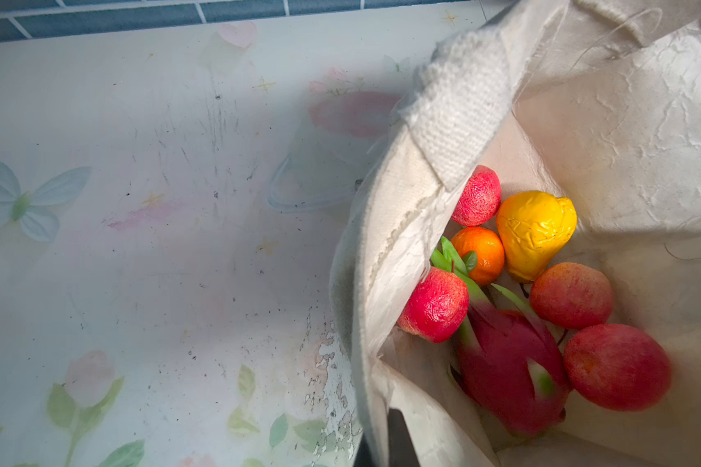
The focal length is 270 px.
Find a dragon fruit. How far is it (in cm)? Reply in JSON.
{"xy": [512, 377], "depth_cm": 18.6}
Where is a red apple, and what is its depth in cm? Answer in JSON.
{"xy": [616, 361], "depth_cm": 17.6}
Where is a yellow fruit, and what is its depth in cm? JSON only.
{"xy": [537, 216], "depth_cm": 22.9}
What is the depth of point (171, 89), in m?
0.364
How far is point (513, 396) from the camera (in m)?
0.186
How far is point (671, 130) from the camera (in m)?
0.184
